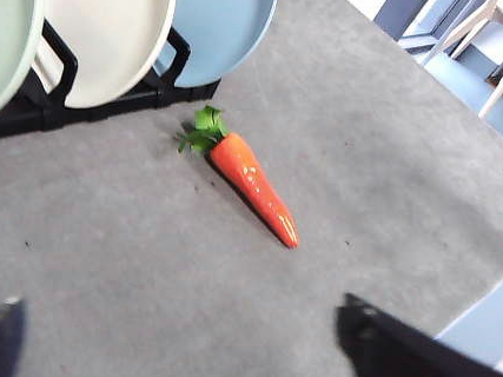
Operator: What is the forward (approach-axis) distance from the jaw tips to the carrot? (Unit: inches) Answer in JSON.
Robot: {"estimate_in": 17.1}
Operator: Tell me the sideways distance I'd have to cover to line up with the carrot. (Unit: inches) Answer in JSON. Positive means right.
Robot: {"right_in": 2.0}
